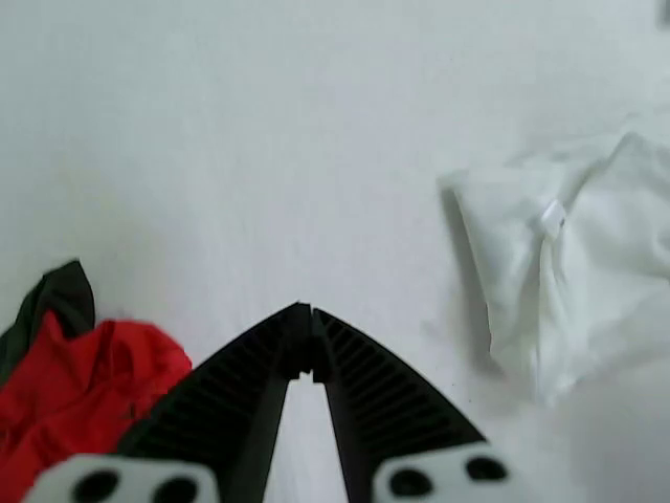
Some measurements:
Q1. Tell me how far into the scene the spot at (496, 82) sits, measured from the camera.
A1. about 29.0 cm

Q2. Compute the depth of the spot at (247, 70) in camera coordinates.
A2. about 31.5 cm

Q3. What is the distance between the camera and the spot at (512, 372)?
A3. about 28.0 cm

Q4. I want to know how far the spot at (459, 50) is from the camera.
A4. about 29.5 cm

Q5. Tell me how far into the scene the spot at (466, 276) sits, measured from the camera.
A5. about 28.6 cm

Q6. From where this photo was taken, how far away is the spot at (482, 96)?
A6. about 29.1 cm

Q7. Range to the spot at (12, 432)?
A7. about 28.5 cm

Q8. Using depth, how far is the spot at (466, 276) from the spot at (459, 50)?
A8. about 14.0 cm

